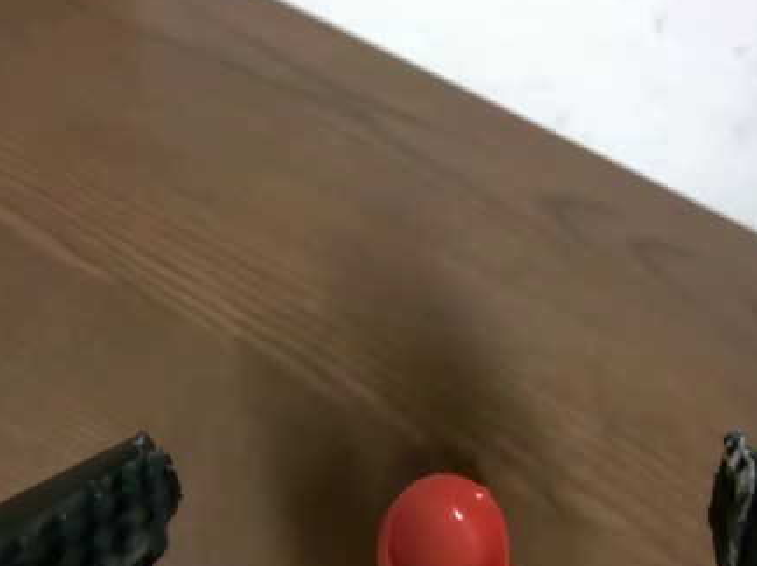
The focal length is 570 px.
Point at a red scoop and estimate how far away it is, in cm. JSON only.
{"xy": [441, 538], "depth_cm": 29.0}
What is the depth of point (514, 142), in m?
0.524
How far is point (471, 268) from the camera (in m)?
0.419
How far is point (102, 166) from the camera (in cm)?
38.3
